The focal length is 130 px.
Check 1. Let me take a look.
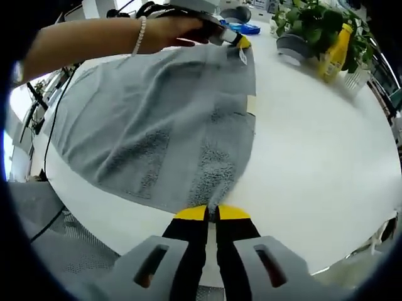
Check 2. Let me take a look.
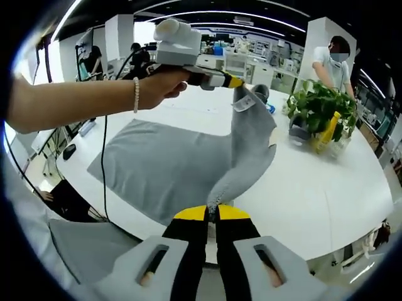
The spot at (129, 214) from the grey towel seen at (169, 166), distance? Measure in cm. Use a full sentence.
Measured in 3D, the distance from the spot at (129, 214) to the grey towel seen at (169, 166) is 18.7 cm.

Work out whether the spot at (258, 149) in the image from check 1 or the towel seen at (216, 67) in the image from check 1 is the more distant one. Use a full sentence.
Of the spot at (258, 149) in the image from check 1 and the towel seen at (216, 67) in the image from check 1, the camera is farther from the towel seen at (216, 67) in the image from check 1.

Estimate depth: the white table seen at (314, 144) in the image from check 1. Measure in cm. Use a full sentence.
The white table seen at (314, 144) in the image from check 1 has a depth from the camera of 15.2 cm.

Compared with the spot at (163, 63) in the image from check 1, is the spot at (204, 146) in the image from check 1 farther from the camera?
No.

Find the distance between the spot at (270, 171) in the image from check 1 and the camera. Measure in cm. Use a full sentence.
Looking through the camera, the spot at (270, 171) in the image from check 1 is about 13.9 cm away.

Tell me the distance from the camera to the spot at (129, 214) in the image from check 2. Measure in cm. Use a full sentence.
The spot at (129, 214) in the image from check 2 lies at roughly 26.4 cm from the camera.

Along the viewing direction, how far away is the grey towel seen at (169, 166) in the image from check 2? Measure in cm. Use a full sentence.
Looking through the camera, the grey towel seen at (169, 166) in the image from check 2 is about 38.4 cm away.

